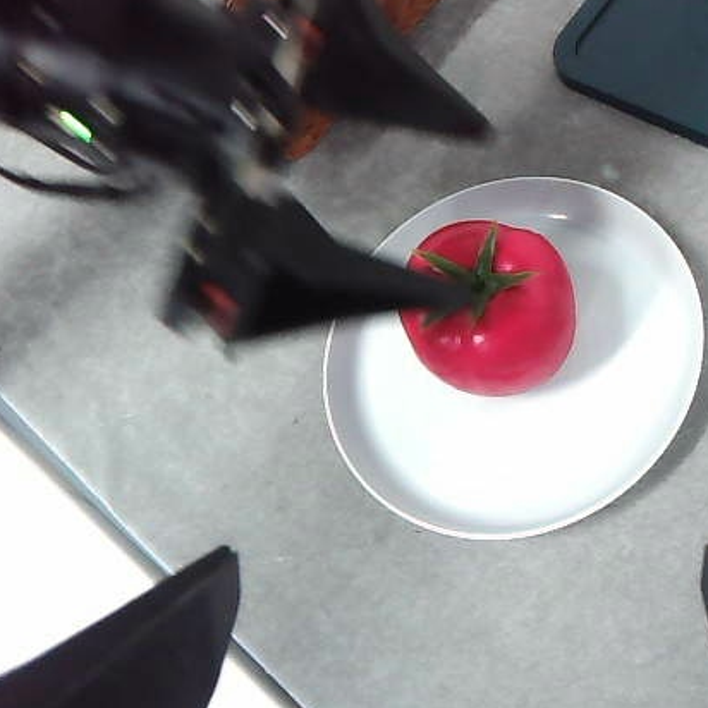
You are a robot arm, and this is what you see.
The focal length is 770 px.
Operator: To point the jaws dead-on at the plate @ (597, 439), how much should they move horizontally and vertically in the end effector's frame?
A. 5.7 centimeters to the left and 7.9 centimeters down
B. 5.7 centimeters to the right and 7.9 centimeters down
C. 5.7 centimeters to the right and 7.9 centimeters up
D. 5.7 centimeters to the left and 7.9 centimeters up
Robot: B
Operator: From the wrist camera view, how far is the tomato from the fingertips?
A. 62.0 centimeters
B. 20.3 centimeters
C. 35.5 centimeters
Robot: B
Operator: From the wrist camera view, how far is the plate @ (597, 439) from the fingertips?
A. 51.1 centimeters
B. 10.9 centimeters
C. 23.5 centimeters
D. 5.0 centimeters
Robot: C
